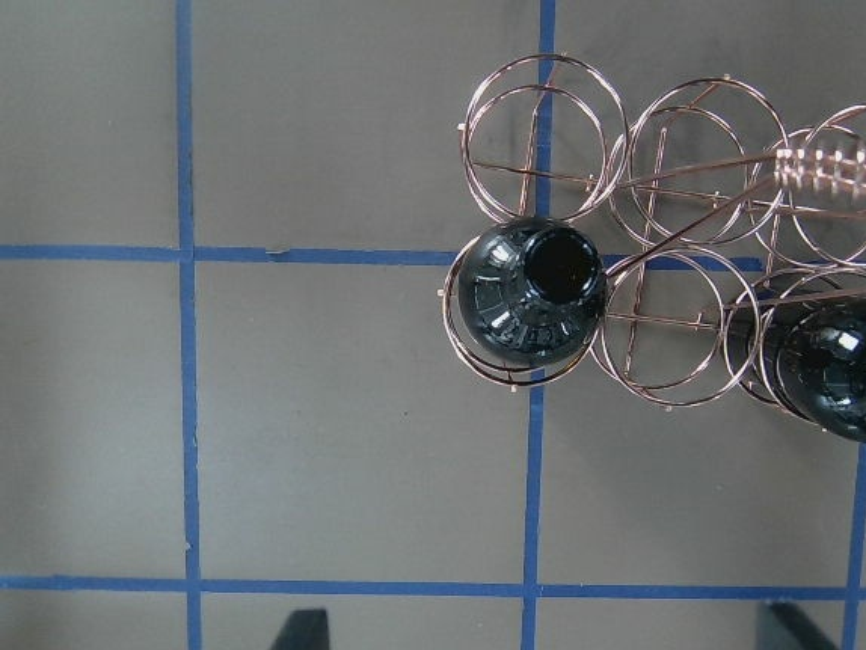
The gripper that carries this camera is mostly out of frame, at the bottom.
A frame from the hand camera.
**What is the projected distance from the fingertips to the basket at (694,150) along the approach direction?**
about 13.1 inches

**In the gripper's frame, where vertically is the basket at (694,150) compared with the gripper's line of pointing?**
6.8 inches up

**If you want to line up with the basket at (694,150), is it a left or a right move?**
right

